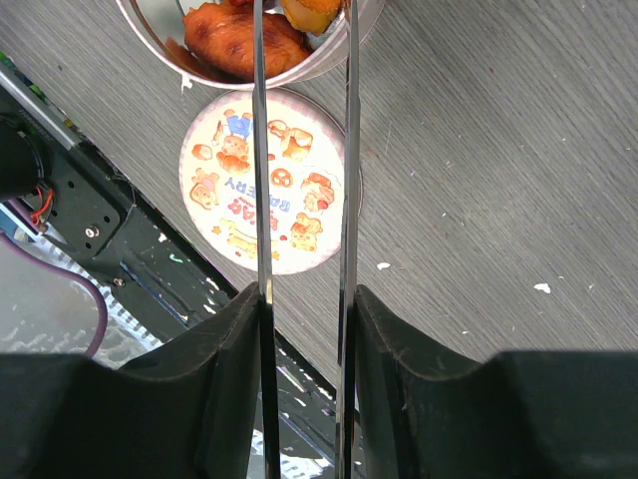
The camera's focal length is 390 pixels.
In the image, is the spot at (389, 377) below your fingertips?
Yes.

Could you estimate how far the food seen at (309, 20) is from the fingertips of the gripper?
The gap is 5.9in.

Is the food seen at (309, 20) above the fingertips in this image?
Yes.

